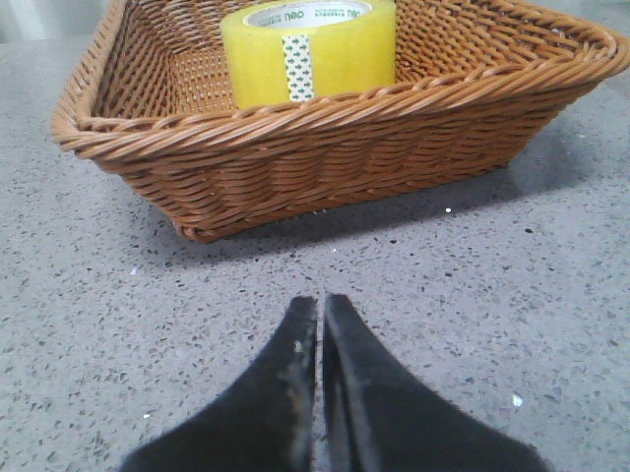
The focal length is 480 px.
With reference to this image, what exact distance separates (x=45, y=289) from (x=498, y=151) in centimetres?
20.9

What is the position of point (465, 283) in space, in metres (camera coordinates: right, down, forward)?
(0.057, 0.026, 0.187)

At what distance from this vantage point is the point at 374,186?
228 mm

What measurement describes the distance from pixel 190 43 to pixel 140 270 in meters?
0.281

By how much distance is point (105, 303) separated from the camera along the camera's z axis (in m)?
0.192

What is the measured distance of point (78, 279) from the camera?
205mm

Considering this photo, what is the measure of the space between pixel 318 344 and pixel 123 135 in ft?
0.310

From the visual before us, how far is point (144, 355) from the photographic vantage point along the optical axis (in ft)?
0.556

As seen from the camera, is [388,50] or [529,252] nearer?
[529,252]

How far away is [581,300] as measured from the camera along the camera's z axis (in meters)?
0.176

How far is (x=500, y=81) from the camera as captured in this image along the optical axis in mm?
180

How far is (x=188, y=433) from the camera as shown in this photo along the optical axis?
0.059 metres

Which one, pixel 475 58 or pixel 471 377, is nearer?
pixel 471 377

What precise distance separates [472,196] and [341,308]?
0.151m

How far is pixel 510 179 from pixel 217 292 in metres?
0.154

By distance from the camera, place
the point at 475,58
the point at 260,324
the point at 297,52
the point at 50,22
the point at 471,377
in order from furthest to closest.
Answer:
the point at 50,22 > the point at 475,58 > the point at 297,52 > the point at 260,324 > the point at 471,377

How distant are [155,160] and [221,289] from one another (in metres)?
0.057

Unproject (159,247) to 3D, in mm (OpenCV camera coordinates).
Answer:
(-70, 14, 220)

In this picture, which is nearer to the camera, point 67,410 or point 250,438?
point 250,438

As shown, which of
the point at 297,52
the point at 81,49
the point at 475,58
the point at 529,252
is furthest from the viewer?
the point at 81,49

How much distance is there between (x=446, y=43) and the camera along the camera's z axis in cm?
31.8

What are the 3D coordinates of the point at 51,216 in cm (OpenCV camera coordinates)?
(-13.3, 0.0, 24.7)

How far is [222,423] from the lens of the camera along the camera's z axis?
6.1cm
